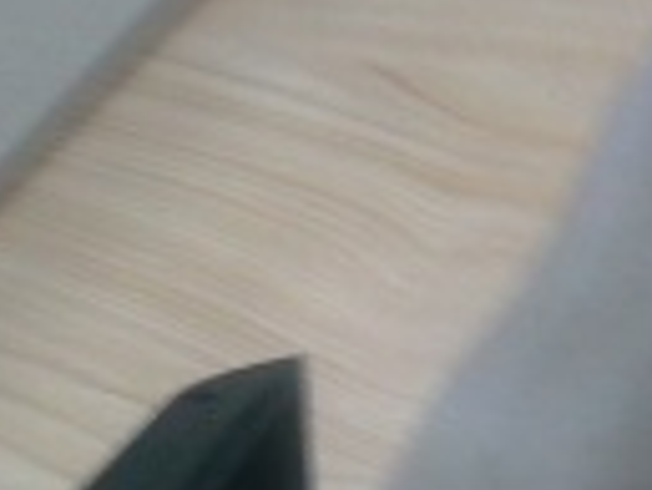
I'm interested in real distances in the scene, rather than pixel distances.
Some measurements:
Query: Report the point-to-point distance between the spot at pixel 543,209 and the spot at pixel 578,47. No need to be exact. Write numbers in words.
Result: five centimetres
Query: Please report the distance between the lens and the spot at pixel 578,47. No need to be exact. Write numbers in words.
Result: twenty-five centimetres
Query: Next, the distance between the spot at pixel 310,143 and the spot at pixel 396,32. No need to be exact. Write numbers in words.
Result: four centimetres
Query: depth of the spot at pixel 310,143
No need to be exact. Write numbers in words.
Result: twenty-six centimetres
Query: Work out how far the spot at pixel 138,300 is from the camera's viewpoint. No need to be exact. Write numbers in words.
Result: twenty-four centimetres
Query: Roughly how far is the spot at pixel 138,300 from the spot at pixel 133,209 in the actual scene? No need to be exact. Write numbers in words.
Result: three centimetres
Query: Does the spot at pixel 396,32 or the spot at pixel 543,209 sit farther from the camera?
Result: the spot at pixel 396,32
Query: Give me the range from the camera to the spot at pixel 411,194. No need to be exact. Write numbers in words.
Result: twenty-three centimetres
